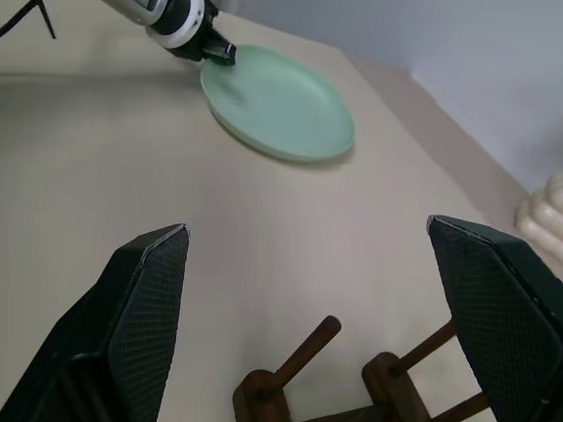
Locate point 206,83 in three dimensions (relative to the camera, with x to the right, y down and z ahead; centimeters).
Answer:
(-8.1, -13.7, 41.7)

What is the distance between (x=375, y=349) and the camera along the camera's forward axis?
28.3cm

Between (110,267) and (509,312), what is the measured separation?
2.85 inches

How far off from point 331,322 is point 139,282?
11.4 centimetres

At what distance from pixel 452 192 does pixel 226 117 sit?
1.055ft

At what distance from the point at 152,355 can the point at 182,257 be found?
0.094ft

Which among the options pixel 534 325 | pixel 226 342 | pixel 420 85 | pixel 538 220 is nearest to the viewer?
pixel 534 325

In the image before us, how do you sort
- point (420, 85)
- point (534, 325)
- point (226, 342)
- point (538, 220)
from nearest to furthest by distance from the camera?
1. point (534, 325)
2. point (226, 342)
3. point (538, 220)
4. point (420, 85)

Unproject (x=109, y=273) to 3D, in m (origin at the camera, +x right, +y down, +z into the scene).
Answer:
(-0.031, 0.011, 0.069)

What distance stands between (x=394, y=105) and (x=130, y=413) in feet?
2.24

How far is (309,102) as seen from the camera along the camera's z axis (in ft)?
1.71

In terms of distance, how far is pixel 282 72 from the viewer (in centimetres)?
53.8

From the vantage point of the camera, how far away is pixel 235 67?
48.7cm

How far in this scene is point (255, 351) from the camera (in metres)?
0.24

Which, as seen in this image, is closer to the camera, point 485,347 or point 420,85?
point 485,347

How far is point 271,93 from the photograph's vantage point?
49.5 centimetres

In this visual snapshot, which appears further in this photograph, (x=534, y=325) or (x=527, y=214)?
(x=527, y=214)

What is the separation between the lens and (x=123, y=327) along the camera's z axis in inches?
2.40

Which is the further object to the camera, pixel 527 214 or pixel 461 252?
pixel 527 214

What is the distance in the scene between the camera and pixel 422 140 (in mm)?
608

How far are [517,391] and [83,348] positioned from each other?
0.236ft

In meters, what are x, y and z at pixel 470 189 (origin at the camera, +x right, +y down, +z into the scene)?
(0.269, -0.030, 0.554)

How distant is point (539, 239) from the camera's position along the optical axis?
51.8cm
